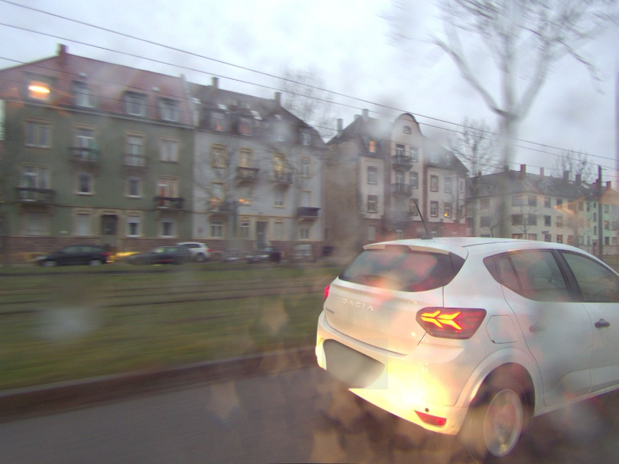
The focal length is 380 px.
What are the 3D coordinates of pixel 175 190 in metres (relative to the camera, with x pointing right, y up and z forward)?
(-12.51, 3.68, 35.76)

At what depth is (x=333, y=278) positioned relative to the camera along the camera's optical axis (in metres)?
2.56

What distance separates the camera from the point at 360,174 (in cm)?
4644

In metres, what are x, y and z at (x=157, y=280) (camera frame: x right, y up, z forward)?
(-4.79, -1.48, 12.06)

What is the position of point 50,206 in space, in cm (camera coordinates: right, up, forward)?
(-2080, 198, 3094)

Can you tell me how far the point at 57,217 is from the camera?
3120 centimetres

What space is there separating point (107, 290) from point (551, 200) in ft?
247

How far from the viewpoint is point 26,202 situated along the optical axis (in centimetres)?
3027

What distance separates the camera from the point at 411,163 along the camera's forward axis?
50332mm

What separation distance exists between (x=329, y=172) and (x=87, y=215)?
30618mm

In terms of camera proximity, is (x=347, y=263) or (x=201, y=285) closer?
(x=347, y=263)

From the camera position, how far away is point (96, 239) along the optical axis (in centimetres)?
3253

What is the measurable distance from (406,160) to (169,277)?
137 ft

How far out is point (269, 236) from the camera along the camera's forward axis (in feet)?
132

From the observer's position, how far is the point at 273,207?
133ft

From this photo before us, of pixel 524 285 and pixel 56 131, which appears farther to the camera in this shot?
pixel 56 131

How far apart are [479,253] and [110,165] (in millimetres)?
36033

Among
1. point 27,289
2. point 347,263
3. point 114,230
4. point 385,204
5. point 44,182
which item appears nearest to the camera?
point 347,263

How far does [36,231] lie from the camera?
30.7 m

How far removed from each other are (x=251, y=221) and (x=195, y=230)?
224 inches

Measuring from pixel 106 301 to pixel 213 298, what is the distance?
218 centimetres

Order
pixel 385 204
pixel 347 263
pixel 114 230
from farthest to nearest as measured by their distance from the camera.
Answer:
pixel 385 204 > pixel 114 230 > pixel 347 263

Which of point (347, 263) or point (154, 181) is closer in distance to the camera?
point (347, 263)
